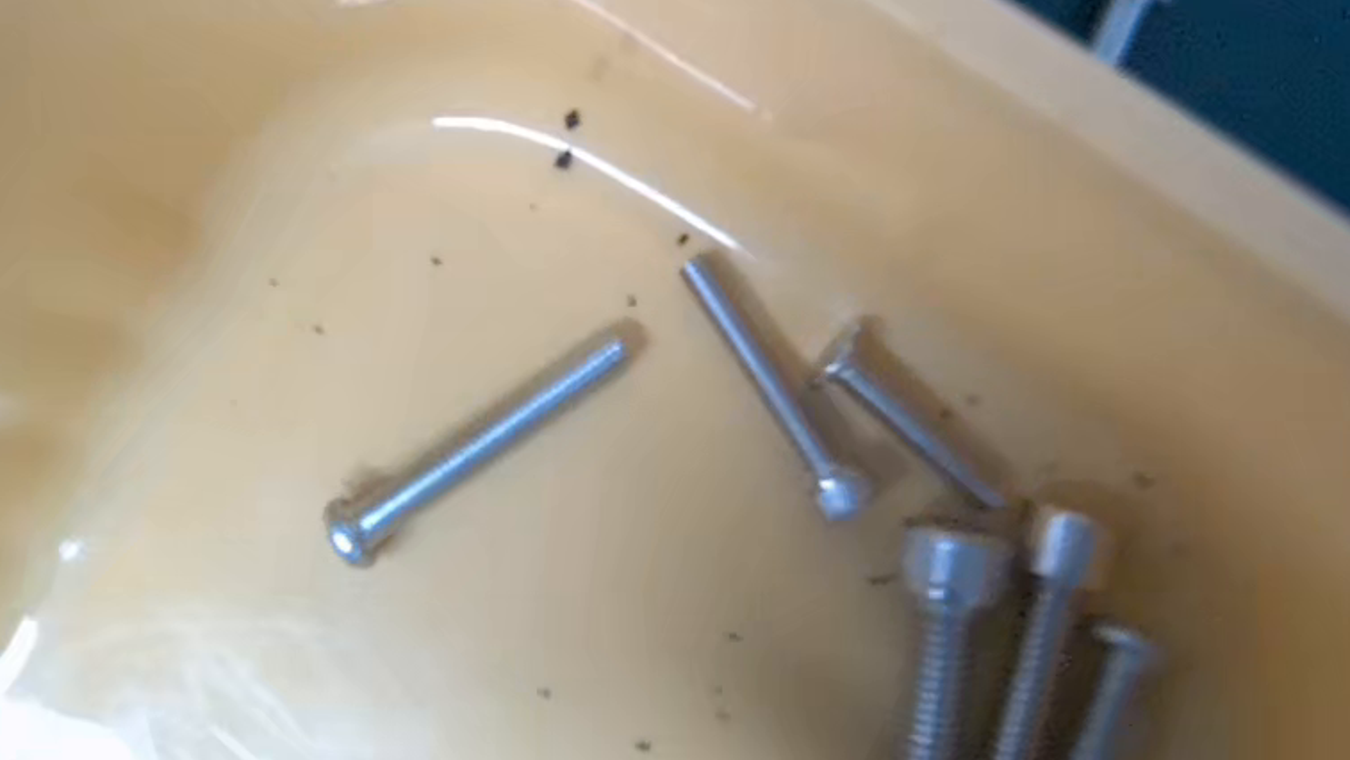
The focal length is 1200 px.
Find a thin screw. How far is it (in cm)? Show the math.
Position in the image: (362, 516)
Edges: (332, 547), (624, 323)
Apparent size = sqrt((624 - 332)^2 + (547 - 323)^2) = 368 px
Real size: about 4.8 cm
Depth = focal length * real size / apparent size = 1200 * 4.8 / 368 = 15.7 cm
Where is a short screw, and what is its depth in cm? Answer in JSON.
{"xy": [956, 561], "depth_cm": 14.5}
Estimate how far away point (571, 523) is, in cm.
15.8
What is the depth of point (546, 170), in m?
0.161
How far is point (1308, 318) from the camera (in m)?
0.094
